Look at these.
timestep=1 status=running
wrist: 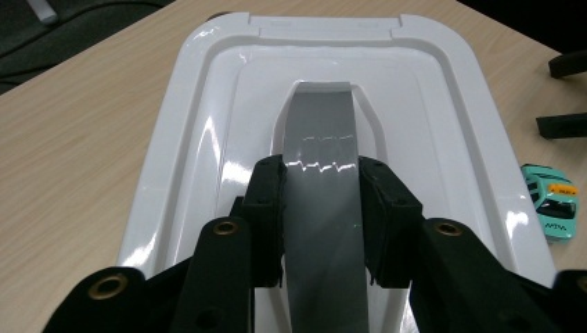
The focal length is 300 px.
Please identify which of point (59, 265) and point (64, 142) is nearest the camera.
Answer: point (59, 265)
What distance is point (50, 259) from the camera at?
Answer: about 24.9 cm
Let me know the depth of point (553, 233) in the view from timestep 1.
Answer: about 23.6 cm
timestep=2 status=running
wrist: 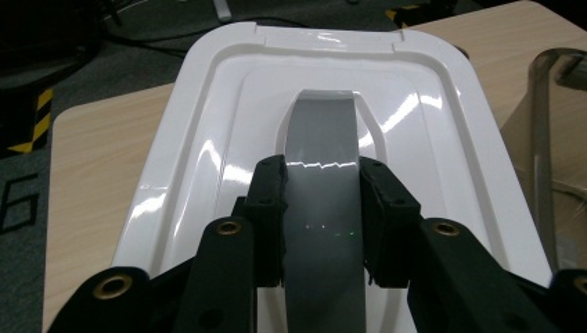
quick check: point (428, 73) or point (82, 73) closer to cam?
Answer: point (428, 73)
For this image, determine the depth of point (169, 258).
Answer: about 10.5 cm
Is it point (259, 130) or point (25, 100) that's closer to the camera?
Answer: point (259, 130)
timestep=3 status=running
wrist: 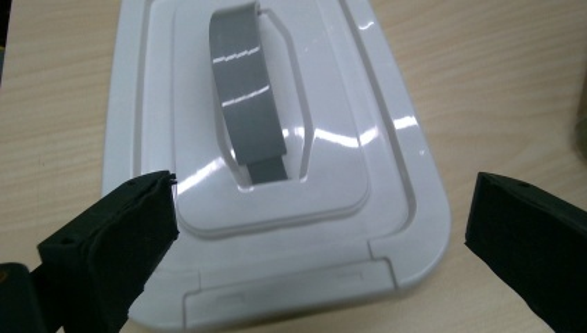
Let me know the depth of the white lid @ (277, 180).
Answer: about 15.3 cm
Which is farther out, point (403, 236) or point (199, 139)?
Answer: point (199, 139)
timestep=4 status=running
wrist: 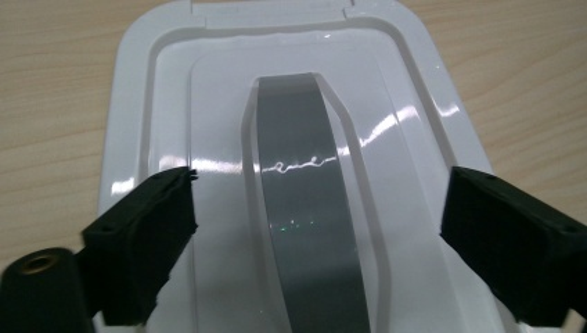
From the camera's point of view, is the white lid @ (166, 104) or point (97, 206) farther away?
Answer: the white lid @ (166, 104)
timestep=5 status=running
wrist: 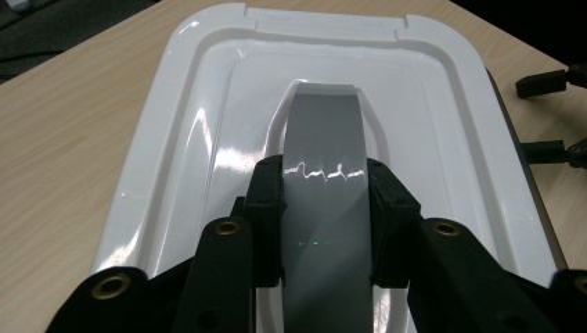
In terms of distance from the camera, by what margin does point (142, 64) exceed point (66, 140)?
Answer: about 4.6 cm
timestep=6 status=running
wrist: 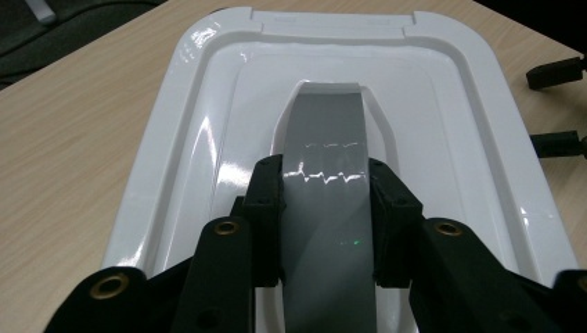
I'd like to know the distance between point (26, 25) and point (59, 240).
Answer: about 161.7 cm
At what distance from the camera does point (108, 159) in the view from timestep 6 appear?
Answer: about 28.4 cm
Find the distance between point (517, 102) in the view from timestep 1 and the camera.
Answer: about 32.4 cm
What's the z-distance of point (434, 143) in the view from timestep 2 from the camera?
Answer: about 14.9 cm
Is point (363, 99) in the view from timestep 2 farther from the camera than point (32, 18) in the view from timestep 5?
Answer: no
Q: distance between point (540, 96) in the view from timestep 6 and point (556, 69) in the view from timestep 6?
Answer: about 3.3 cm
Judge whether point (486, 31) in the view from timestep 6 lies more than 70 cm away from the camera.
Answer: no
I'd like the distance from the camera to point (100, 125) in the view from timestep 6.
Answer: about 30.2 cm
